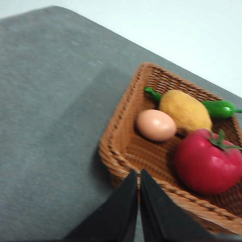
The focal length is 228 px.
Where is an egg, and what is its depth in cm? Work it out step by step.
Location: (156, 125)
Endpoints: (136, 119), (176, 132)
Apparent span = sqrt((176 - 136)^2 + (132 - 119)^2) = 42 px
Real span ≈ 6.1 cm
Depth = focal length * real span / apparent span = 228 * 6.1 / 42 = 33.1 cm
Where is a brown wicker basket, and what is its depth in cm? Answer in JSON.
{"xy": [124, 146], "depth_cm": 29.0}
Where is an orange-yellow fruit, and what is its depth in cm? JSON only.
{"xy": [185, 109], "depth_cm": 34.4}
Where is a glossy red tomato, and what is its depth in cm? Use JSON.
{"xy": [209, 162], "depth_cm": 25.2}
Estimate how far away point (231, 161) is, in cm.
25.7
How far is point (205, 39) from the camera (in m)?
0.664
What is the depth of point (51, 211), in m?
0.207
